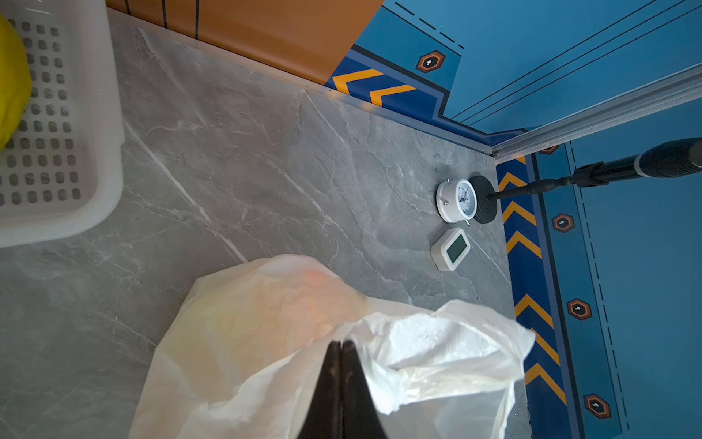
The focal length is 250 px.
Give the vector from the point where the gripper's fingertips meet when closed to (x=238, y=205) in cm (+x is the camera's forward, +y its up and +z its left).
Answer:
(23.0, 6.3, 13.5)

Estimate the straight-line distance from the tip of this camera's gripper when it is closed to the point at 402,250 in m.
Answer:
0.39

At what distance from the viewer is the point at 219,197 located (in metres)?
0.31

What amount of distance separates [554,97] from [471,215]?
0.30 meters

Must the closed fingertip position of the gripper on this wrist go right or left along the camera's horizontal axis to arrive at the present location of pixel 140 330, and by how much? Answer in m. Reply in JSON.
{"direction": "left", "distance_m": 0.208}

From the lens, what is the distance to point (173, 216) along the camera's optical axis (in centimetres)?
28.4

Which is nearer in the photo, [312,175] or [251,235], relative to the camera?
[251,235]

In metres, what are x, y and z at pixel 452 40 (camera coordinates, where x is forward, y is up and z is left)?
(0.374, 0.249, -0.168)

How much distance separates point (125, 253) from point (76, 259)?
37mm

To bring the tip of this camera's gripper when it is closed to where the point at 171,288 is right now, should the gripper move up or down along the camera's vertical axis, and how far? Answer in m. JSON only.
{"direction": "down", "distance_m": 0.025}

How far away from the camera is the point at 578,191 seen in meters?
0.60

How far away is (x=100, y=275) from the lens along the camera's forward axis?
0.25m

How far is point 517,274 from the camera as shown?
706mm

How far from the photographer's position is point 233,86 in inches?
13.52

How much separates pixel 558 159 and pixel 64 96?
93.0 cm

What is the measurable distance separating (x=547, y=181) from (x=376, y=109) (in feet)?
1.22

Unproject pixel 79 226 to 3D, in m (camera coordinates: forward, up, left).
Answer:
(0.168, -0.007, 0.180)

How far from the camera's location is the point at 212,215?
306mm

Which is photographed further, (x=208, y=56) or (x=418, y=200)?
(x=418, y=200)

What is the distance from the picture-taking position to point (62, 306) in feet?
0.75

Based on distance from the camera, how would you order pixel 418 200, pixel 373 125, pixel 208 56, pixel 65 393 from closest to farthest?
pixel 65 393 → pixel 208 56 → pixel 373 125 → pixel 418 200

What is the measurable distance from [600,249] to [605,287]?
0.08 meters

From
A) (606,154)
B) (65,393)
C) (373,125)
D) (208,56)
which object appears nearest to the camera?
(65,393)

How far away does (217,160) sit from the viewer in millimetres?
318

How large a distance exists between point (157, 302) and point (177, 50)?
0.29 m

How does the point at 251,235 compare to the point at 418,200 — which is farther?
the point at 418,200

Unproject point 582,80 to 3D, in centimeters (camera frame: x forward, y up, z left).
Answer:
(47.7, 24.4, -46.8)
